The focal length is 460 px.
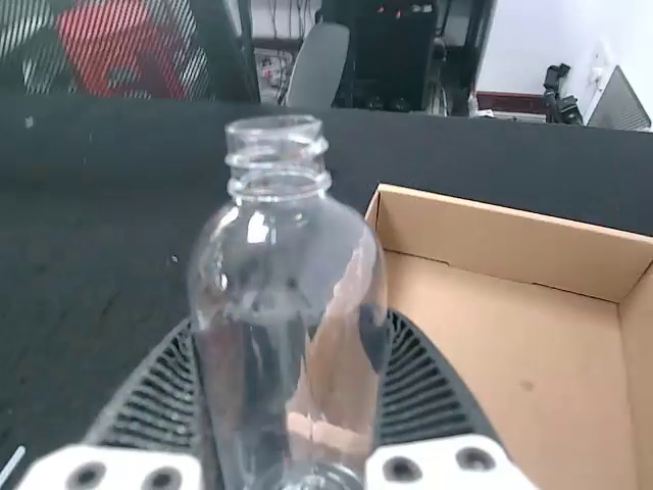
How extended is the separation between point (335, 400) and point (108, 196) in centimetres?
27.8

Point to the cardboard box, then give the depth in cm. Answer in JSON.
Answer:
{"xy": [511, 306], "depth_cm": 25.7}

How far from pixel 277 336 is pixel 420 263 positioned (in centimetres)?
17.4

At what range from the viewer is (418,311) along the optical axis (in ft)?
0.849

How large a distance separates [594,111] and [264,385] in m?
1.249

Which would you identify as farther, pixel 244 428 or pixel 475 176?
pixel 475 176

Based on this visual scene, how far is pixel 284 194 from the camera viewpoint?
118mm

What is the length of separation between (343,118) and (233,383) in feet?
0.970

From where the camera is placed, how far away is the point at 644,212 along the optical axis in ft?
0.977

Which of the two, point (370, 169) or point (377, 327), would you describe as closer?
point (377, 327)

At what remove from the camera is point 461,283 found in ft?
0.883

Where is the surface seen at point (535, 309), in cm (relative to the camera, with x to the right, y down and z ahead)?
(11.7, 3.9, 25.5)

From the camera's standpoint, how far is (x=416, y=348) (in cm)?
13.2

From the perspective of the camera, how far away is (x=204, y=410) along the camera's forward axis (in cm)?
11.7

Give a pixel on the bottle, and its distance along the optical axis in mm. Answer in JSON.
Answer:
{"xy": [275, 245], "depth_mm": 121}

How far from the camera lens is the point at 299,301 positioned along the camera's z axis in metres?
0.122

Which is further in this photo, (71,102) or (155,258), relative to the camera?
(71,102)

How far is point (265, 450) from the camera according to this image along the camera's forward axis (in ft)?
0.429

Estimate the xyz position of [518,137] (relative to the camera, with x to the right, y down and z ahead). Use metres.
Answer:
(0.150, -0.077, 0.353)
